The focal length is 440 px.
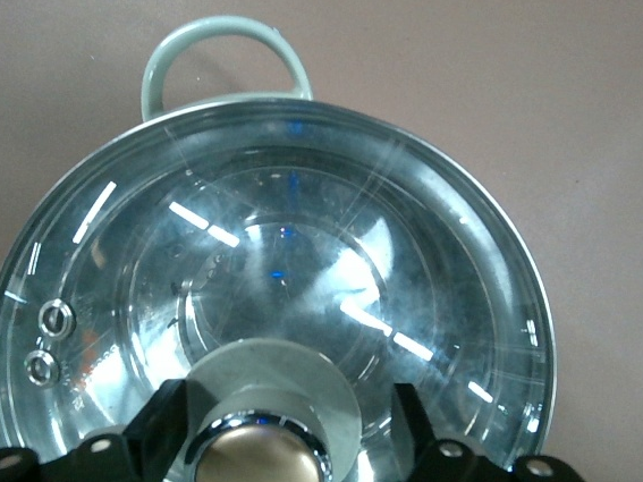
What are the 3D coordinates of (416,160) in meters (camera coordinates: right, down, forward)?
(0.038, -0.032, 0.176)

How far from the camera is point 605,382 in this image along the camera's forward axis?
338mm

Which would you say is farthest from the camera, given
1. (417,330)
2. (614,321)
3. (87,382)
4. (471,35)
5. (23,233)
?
(614,321)

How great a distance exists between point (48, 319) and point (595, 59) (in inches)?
14.28

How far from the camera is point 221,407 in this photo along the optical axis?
0.137m

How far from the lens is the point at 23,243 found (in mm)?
171

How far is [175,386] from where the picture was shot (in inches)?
5.73

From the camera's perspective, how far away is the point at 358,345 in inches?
11.40

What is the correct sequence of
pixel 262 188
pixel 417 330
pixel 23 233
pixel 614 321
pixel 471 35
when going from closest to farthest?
pixel 23 233
pixel 262 188
pixel 417 330
pixel 471 35
pixel 614 321

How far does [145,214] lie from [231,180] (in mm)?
49

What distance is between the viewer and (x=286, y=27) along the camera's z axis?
0.951 feet

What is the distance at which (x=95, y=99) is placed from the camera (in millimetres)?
291

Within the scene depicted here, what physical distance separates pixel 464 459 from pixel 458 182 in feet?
0.348

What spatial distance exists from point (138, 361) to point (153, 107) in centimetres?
13.9

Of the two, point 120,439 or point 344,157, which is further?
point 344,157

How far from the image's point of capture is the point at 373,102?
0.984ft

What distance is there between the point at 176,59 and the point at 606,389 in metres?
0.397

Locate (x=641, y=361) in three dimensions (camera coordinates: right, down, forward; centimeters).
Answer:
(24.6, 9.3, 33.7)

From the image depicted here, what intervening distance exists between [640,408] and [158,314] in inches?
14.42

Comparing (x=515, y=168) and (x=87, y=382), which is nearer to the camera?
(x=87, y=382)

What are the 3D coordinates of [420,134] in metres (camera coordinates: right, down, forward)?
(0.068, -0.073, 0.305)

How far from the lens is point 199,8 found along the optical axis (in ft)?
0.938

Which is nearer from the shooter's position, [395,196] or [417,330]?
[395,196]
